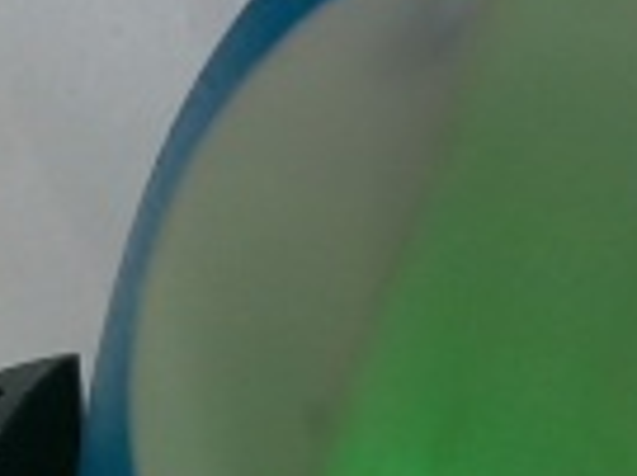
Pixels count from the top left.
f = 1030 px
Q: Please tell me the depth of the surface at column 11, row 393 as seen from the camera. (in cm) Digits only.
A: 9.1
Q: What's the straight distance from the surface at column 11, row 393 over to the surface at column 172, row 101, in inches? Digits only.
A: 5.8
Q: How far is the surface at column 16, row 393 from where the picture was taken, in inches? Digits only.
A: 3.6
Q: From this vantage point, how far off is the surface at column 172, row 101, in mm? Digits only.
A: 232
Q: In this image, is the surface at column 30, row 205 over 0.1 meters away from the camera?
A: yes
